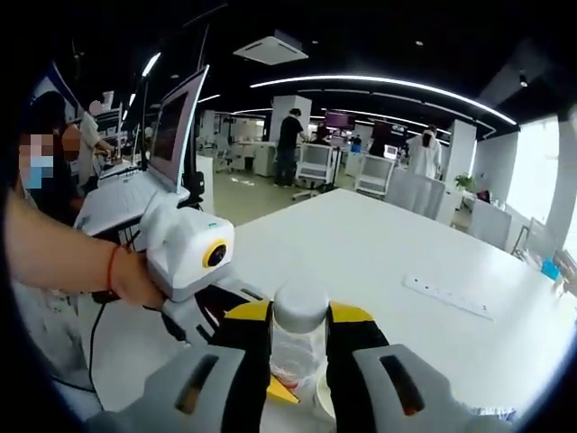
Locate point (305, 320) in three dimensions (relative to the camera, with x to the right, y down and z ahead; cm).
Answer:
(0.4, 5.5, 9.3)

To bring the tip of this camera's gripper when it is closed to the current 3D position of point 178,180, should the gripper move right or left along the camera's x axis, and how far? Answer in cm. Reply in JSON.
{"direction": "left", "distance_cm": 21.7}

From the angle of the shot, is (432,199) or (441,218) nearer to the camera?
(432,199)

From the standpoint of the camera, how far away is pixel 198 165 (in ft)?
5.099

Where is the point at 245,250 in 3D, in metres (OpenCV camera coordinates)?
(-0.120, 0.071, 0.431)

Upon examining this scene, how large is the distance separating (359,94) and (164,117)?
5458 mm

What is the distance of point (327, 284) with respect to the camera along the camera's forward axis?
1.172 feet

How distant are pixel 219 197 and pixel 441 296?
2.881 meters

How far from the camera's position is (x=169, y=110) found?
0.327m

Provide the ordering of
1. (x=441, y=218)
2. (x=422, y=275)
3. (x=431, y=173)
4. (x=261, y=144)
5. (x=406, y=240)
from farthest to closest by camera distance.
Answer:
1. (x=261, y=144)
2. (x=441, y=218)
3. (x=431, y=173)
4. (x=406, y=240)
5. (x=422, y=275)

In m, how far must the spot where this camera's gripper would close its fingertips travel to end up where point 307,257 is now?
0.306

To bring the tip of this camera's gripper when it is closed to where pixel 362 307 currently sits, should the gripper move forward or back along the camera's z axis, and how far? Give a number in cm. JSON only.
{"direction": "forward", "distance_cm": 17.9}

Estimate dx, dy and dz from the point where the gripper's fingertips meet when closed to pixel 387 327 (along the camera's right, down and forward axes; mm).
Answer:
(143, 128, 134)

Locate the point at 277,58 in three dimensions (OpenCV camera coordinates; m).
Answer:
(-0.340, -2.780, 2.382)

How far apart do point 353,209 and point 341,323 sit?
2.322 feet

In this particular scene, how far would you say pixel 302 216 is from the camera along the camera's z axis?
2.080ft

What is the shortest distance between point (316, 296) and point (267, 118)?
5996mm

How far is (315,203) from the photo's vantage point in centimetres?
77.1

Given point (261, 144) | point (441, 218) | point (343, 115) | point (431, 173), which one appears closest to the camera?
point (431, 173)

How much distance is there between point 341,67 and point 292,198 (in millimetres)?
2997

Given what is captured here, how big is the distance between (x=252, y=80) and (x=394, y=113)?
4134mm

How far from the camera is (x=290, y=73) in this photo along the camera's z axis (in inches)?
140.71

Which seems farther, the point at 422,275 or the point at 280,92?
the point at 280,92

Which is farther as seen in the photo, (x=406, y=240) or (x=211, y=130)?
(x=211, y=130)

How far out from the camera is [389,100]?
4.063 m

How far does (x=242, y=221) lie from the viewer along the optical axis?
2.101 metres

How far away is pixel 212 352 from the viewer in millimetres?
55
